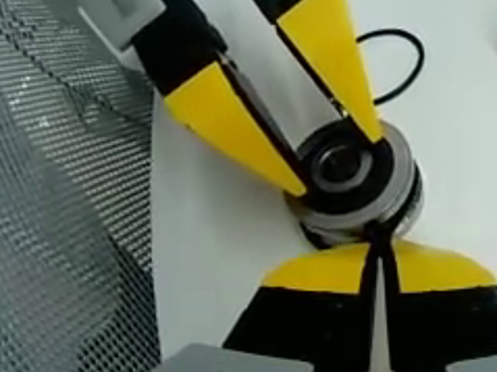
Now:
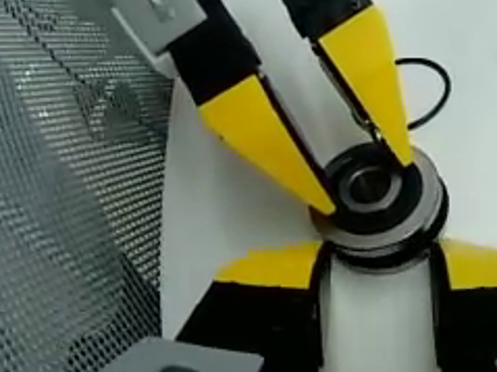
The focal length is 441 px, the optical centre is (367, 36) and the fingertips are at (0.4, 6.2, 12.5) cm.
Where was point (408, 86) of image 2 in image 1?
[373, 60]
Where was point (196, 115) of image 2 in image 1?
[165, 107]
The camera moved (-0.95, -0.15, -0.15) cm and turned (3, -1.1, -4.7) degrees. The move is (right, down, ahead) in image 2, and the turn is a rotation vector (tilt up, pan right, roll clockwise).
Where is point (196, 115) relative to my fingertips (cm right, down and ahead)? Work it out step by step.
In image 1: (165, 107)
Lens distortion: too large to triangulate
Depth by eye: about 21.0 cm
Right of the camera: about -8.7 cm
Down from the camera: about 4.0 cm
Offset = (right, down, depth) - fingertips = (-8.7, 4.0, 21.0) - (0.4, 6.2, 12.5) = (-9.1, -2.2, 8.5) cm
Between the fingers? no
